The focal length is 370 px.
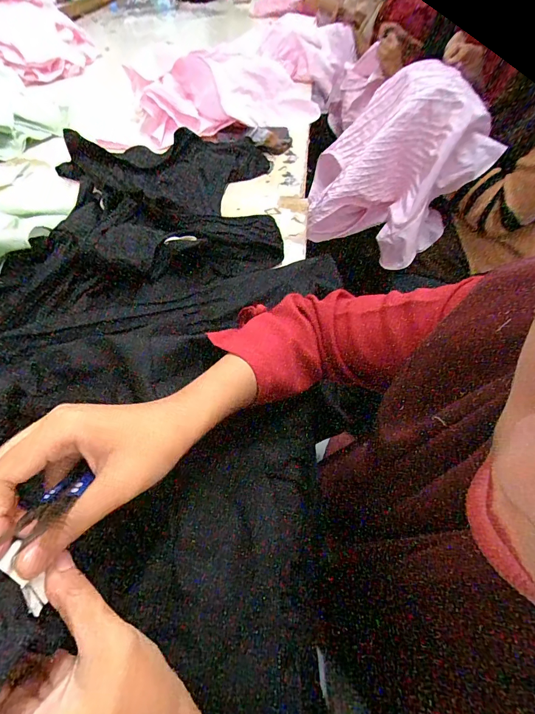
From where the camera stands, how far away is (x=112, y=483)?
0.200m

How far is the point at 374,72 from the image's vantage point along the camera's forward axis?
3.635 feet

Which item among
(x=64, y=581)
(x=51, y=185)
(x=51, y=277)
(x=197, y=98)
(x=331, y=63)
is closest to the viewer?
(x=64, y=581)

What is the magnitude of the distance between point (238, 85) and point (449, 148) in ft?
1.634

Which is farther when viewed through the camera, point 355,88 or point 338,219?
point 355,88

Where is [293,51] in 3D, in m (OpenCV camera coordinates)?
(0.075, -0.862, 1.034)

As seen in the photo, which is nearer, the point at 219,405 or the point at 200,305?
the point at 219,405

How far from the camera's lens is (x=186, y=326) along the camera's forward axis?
45.2 cm

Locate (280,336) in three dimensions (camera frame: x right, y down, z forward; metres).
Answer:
(0.013, -0.020, 0.355)

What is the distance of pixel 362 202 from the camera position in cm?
85.9

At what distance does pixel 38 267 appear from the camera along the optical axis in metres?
0.474

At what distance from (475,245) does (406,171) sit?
0.751 feet

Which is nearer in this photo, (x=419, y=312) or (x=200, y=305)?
(x=419, y=312)

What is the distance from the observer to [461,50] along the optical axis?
0.692 meters

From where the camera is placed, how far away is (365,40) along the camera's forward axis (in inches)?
45.20

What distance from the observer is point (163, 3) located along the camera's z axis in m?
1.630

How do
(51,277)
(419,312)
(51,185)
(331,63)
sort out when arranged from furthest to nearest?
1. (331,63)
2. (51,185)
3. (51,277)
4. (419,312)

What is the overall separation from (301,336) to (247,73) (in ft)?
2.651

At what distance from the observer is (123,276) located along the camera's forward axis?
485mm

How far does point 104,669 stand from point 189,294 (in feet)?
1.274

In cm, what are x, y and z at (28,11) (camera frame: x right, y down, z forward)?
(-71.3, -103.0, 109.0)

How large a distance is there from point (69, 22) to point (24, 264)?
124.5 centimetres

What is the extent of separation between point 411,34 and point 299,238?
887 millimetres
